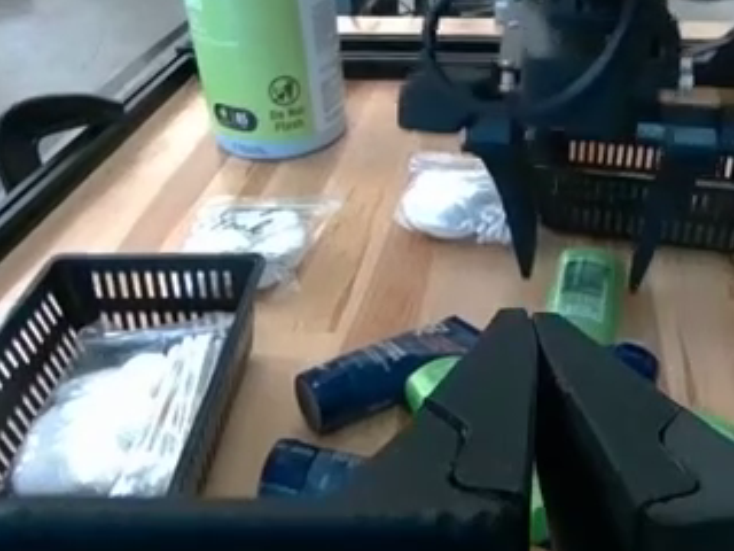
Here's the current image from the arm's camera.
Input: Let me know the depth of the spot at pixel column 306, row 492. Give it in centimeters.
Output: 31.3 centimeters
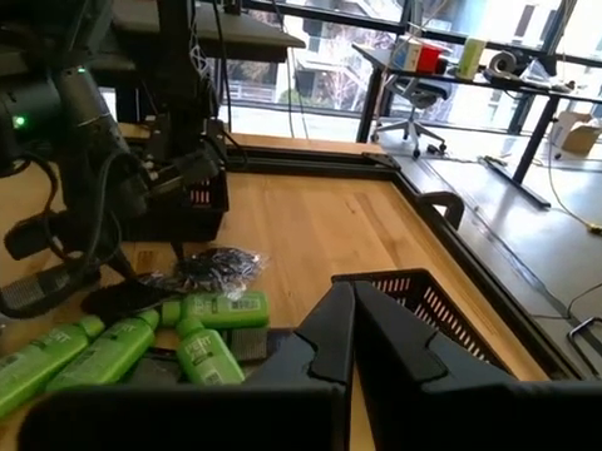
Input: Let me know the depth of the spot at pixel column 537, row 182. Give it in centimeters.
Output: 315.8 centimeters
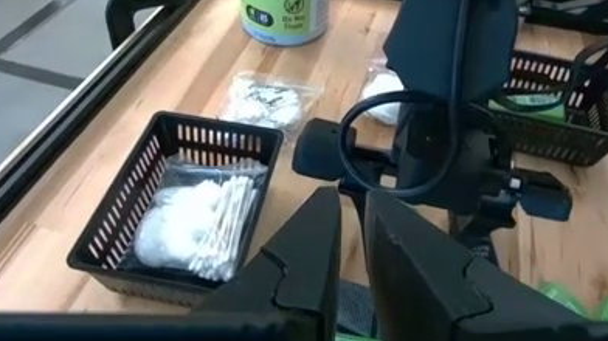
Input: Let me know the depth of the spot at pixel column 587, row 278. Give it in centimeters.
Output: 39.6 centimeters
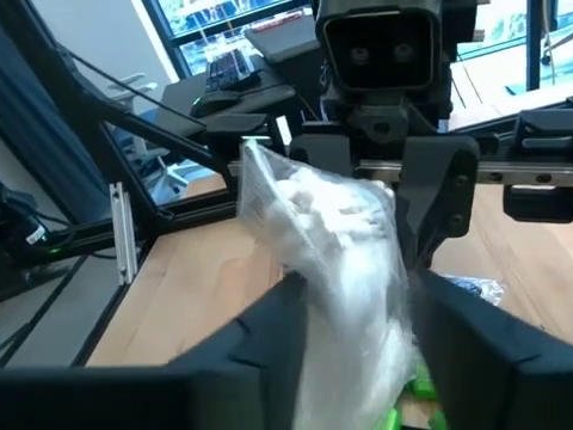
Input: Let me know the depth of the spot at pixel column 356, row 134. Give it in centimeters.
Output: 18.6 centimeters
